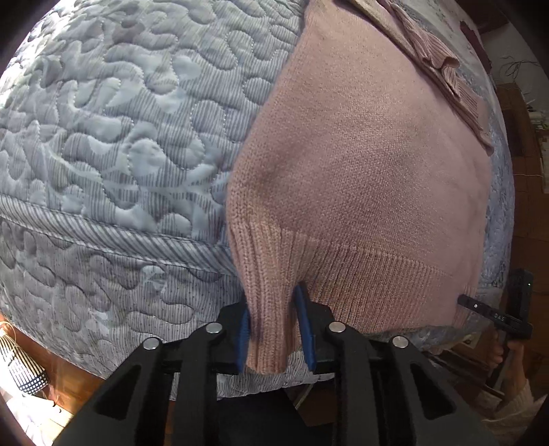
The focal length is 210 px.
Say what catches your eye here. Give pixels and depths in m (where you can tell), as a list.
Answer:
- quilted grey-blue bedspread (102, 137)
- pink knit sweater (360, 154): 0.120 m
- sleeve (443, 65)

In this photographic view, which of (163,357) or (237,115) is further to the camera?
(237,115)

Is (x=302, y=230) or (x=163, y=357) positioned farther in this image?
(x=302, y=230)

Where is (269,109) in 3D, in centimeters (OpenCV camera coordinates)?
(-0.3, -6.5, 9.8)

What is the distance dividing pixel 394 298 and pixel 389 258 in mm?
41

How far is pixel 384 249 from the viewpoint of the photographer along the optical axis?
5.60 inches

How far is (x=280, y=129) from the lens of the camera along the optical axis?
10.0cm

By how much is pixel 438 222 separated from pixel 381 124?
0.13 meters

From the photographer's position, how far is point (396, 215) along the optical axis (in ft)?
0.48

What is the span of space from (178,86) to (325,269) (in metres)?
0.14

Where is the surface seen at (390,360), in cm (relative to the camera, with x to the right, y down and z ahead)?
(4.2, 4.5, 5.7)

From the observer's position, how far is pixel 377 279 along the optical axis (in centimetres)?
14.3

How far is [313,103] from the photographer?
10.7 centimetres

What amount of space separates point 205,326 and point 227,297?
0.04 meters

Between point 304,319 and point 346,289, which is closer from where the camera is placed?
point 304,319

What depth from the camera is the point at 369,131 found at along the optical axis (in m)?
0.12

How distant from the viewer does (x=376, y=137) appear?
12.5cm

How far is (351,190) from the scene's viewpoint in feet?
0.39
